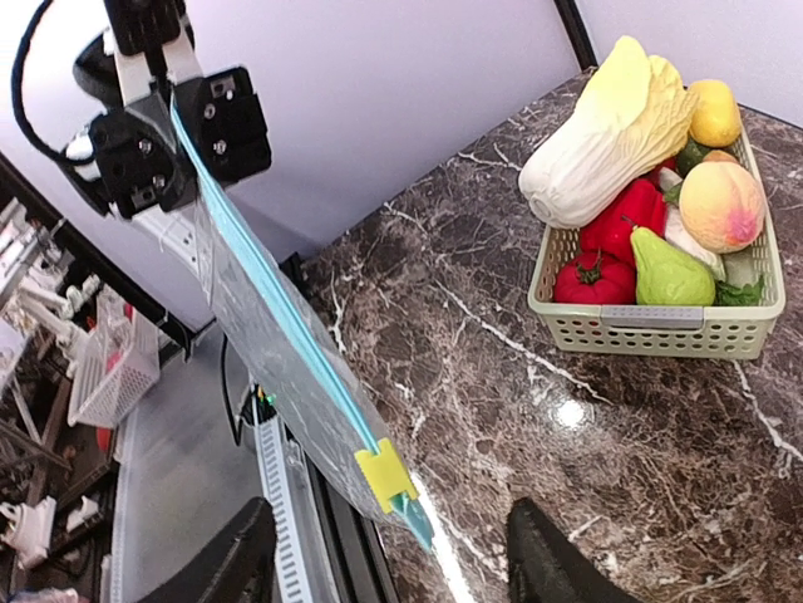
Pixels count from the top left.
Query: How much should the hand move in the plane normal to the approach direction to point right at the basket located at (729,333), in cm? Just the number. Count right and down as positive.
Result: (+25.7, +4.4)
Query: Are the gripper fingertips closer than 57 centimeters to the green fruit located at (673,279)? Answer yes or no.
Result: yes
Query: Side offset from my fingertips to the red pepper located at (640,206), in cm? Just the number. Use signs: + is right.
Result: +21.8
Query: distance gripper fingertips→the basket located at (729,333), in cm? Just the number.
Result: 30.6
